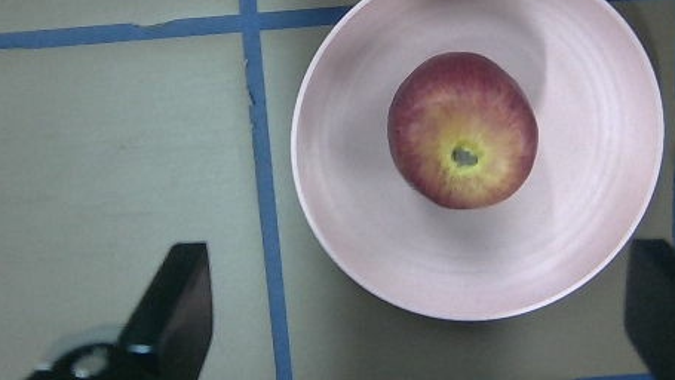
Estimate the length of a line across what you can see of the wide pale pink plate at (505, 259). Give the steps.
Actual size ≈ 19.6 cm
Opposite edges: (292, 138), (662, 138)
Size in the image = 662 - 292 = 370 px
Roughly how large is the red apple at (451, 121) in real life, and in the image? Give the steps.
Actual size ≈ 7.5 cm
Opposite edges: (407, 77), (519, 188)
Size in the image = √((519 - 407)² + (188 - 77)²) = 158 px
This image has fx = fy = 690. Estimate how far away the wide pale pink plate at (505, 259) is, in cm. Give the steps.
Distance from the camera = focal length × actual size / size in the image = 690 × 19.6 / 370 = 36.6 cm
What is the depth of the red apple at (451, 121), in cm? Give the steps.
Distance from the camera = focal length × actual size / size in the image = 690 × 7.5 / 158 = 32.8 cm
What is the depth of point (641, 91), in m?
0.365
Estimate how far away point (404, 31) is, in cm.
37.5
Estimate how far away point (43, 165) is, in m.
0.397
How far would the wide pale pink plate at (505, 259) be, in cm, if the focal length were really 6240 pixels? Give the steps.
Distance from the camera = focal length × actual size / size in the image = 6240 × 19.6 / 370 = 330.6 cm
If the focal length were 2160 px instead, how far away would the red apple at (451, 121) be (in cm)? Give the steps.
Distance from the camera = focal length × actual size / size in the image = 2160 × 7.5 / 158 = 102.5 cm
